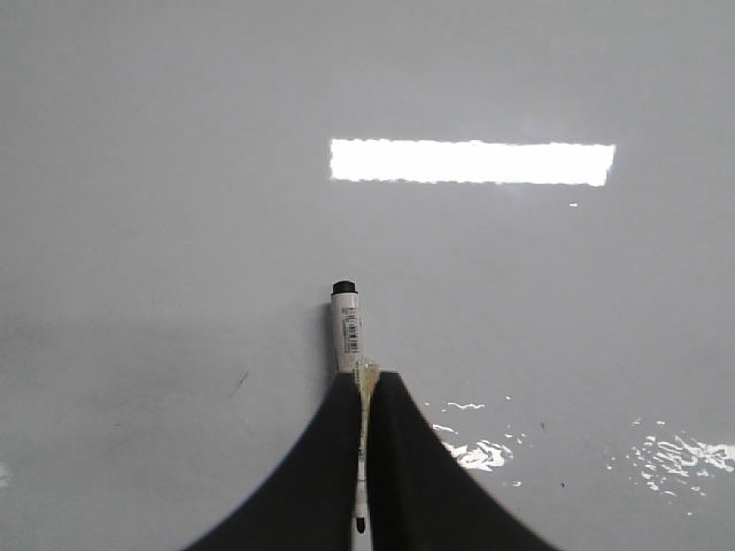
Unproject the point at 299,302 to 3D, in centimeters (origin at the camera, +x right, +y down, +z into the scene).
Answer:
(-4.2, 3.0, 34.0)

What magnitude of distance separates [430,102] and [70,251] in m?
0.24

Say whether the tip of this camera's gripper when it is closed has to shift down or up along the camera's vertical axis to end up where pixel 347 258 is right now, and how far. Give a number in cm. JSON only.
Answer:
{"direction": "up", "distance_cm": 2.9}

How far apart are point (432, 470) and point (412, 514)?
0.038 ft

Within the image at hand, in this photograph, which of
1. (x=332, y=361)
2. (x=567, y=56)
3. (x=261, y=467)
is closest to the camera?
(x=261, y=467)

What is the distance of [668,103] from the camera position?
0.41 metres

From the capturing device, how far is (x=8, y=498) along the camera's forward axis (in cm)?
29.2

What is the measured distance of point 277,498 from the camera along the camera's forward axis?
7.0cm

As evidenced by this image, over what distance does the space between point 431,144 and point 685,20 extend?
0.23 meters

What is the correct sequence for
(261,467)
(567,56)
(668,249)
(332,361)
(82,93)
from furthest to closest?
(567,56), (668,249), (82,93), (332,361), (261,467)

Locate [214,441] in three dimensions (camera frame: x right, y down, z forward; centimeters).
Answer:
(-8.5, 10.4, 31.3)

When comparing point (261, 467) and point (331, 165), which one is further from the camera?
point (331, 165)

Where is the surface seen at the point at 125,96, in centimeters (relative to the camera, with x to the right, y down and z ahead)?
(-15.3, -9.8, 36.0)

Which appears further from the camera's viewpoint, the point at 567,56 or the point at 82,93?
the point at 567,56

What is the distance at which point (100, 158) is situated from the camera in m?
0.35

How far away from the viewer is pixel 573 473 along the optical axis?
13.20 inches

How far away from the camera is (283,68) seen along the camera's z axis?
380 mm

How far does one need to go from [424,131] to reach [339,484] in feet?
1.08

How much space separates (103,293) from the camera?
1.071 feet

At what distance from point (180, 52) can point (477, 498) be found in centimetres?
36.7

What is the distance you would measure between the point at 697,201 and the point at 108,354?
39.2cm

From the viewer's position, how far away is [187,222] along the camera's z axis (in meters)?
0.34

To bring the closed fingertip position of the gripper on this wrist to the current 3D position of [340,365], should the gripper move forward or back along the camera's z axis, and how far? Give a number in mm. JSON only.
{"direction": "forward", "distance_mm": 196}

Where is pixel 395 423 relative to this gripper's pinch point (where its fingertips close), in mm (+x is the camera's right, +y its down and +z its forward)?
(5, -6, -25)

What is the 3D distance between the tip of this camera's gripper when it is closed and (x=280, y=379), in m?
0.22

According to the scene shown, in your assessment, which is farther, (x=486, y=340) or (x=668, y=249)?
(x=668, y=249)

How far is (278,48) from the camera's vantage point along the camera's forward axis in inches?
15.06
